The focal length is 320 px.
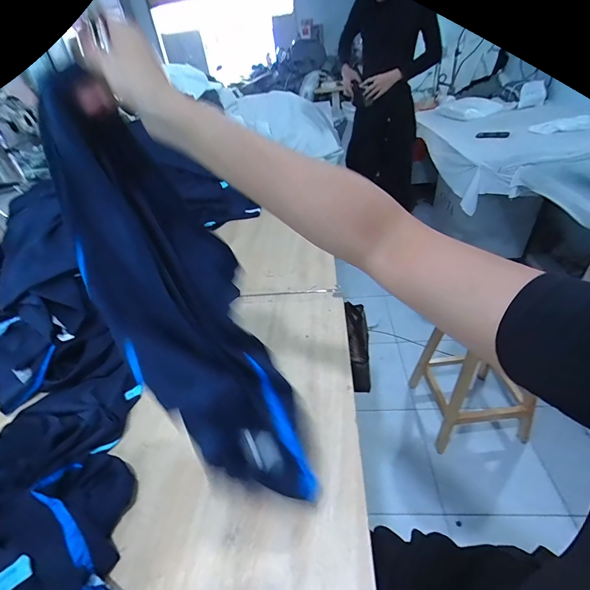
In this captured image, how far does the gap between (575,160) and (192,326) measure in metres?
1.634

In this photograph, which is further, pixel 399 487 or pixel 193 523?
pixel 399 487

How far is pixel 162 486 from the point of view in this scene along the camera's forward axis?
518mm

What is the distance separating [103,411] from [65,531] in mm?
194

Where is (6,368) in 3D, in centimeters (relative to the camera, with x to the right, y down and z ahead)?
(-63.7, 16.2, 71.3)

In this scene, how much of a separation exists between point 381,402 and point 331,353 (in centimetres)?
88.3

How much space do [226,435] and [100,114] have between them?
0.418 metres

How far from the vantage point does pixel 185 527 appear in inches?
18.47

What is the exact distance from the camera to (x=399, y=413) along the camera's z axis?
4.631 feet

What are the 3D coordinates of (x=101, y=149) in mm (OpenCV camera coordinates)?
(-215, -162, 359)

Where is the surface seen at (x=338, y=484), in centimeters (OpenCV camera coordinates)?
(6.6, 28.7, 48.8)

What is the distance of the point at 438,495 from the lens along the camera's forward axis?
3.735ft

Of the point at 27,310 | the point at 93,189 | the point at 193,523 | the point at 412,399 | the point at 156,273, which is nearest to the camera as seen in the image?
the point at 93,189

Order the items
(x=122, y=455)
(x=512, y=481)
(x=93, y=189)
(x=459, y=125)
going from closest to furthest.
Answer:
(x=93, y=189)
(x=122, y=455)
(x=512, y=481)
(x=459, y=125)

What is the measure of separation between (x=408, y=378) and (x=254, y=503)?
119.9cm

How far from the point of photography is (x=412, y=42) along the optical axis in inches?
56.25

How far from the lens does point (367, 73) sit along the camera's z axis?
5.644ft

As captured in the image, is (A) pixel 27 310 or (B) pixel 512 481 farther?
(B) pixel 512 481

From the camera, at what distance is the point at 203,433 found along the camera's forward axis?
445 mm

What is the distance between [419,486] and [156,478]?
1.009 metres

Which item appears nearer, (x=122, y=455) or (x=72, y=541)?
(x=72, y=541)

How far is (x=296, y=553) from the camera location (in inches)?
16.97

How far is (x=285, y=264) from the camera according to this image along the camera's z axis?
3.148 ft
